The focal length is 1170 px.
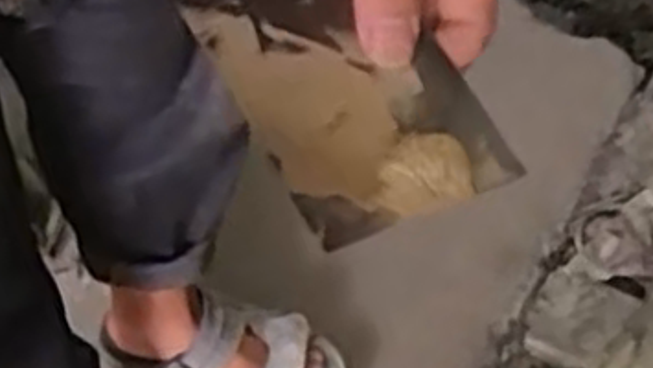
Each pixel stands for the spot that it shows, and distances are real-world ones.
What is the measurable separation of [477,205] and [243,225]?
0.822ft

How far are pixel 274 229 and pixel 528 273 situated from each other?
0.895 feet

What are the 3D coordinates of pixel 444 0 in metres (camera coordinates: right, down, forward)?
(0.042, -0.065, 0.425)

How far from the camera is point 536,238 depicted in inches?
49.12

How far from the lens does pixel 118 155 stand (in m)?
0.906

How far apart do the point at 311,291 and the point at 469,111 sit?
797mm

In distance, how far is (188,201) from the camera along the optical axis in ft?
3.229

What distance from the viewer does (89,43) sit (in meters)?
0.747

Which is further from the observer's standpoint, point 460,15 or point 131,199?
point 131,199

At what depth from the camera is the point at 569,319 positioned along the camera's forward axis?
1205 mm

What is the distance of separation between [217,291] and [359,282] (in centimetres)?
14.8

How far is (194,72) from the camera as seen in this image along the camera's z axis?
879 millimetres

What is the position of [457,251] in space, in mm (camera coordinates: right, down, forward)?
(139, 71, 1234)

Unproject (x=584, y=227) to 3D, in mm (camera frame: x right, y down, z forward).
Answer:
(281, 47, 1261)

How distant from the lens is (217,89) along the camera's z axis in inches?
34.30

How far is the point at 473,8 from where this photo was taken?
1.382 ft

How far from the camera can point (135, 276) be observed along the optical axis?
108.9 centimetres

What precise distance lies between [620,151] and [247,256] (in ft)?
1.432

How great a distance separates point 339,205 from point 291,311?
78.8 cm
